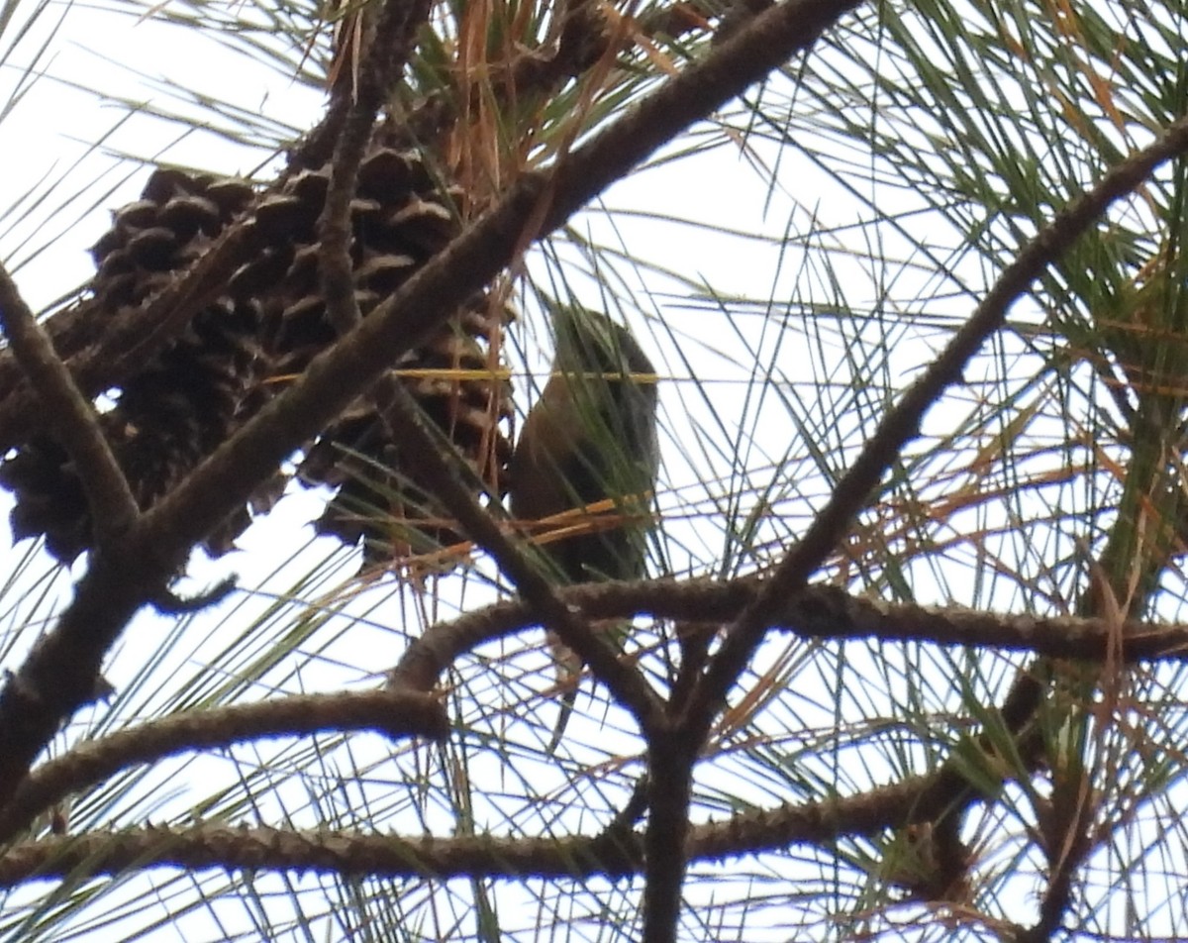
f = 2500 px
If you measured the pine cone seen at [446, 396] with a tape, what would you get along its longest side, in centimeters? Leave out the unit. 12
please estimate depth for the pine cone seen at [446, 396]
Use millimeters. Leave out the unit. 739
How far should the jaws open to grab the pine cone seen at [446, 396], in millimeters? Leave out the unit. 65
